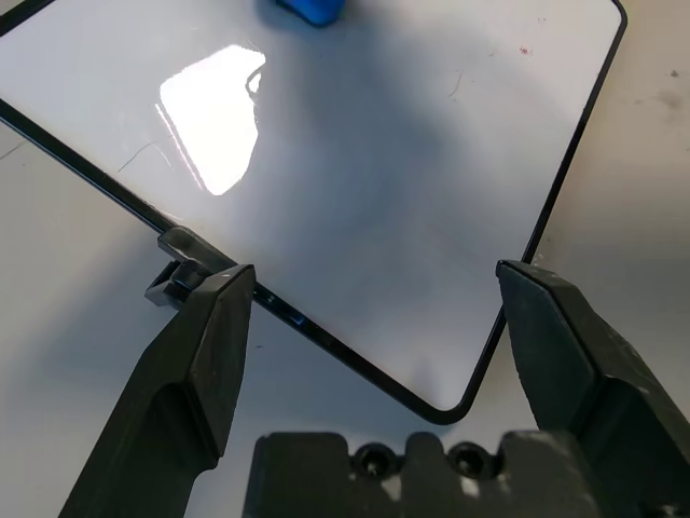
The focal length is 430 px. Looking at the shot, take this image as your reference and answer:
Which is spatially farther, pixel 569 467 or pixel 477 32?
pixel 477 32

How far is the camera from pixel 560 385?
3.35 inches

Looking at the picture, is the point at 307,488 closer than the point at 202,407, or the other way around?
the point at 307,488

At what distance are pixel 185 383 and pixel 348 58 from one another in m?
0.160

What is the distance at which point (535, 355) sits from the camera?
97 millimetres

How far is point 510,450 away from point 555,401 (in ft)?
0.115

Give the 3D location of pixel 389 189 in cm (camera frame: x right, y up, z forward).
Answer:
(1.9, 3.0, 17.9)

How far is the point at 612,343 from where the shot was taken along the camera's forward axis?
0.262 feet

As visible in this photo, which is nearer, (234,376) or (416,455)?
(416,455)

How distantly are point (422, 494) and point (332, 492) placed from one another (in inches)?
0.44

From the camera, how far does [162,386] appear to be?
73 millimetres

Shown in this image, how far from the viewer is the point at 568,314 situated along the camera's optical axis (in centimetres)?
8.7

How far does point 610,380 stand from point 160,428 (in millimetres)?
78

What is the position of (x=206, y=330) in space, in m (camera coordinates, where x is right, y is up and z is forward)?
(-0.027, -0.014, 0.084)

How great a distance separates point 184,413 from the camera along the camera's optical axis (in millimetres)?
78

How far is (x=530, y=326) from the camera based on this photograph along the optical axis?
100 millimetres

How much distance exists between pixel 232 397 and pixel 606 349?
7.7 cm

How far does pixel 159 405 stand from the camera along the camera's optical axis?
0.072 metres

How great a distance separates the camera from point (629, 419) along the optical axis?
71 millimetres

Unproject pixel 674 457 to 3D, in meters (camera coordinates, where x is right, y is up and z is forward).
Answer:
(0.049, -0.029, 0.063)

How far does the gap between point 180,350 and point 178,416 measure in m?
0.012

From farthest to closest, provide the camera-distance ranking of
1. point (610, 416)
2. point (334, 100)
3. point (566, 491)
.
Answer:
point (334, 100) > point (610, 416) > point (566, 491)

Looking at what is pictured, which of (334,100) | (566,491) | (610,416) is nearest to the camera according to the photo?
(566,491)
